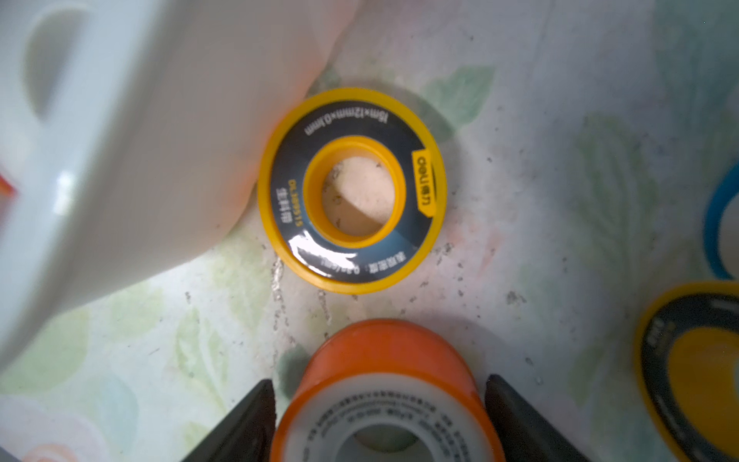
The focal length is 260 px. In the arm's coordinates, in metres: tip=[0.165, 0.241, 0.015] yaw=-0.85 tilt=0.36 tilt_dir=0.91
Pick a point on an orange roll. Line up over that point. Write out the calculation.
Orange roll: pixel (384, 360)
Going straight down, the gripper lands at: (374, 387)
Error right in the image ≈ 0.004 m
Error up in the image ≈ 0.020 m
Image right, in the arm's axes = (cos(yaw), sin(yaw)) = (cos(-0.85), sin(-0.85)) = (0.660, -0.751)
Image up, in the arm's axes = (-sin(yaw), cos(yaw)) = (0.751, 0.660)
Move = error right · image right + error up · image up = 0.004 · (0.660, -0.751) + 0.020 · (0.751, 0.660) = (0.018, 0.010) m
New position = tip + move = (0.165, 0.241) + (0.018, 0.010) = (0.183, 0.251) m
Distance to move = √(0.018² + 0.010²) = 0.021 m
Already lined up (within 0.02 m)? 0.021 ≥ 0.02, so no
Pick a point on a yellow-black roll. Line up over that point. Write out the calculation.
Yellow-black roll: pixel (288, 200)
Going straight down, the gripper lands at: (374, 387)
Error right in the image ≈ -0.024 m
Error up in the image ≈ 0.062 m
Image right, in the arm's axes = (cos(yaw), sin(yaw)) = (cos(-0.85), sin(-0.85)) = (0.660, -0.751)
Image up, in the arm's axes = (-sin(yaw), cos(yaw)) = (0.751, 0.660)
Move = error right · image right + error up · image up = -0.024 · (0.660, -0.751) + 0.062 · (0.751, 0.660) = (0.031, 0.059) m
New position = tip + move = (0.165, 0.241) + (0.031, 0.059) = (0.196, 0.300) m
Distance to move = √(0.031² + 0.059²) = 0.067 m
Already lined up (within 0.02 m)? 0.067 ≥ 0.02, so no
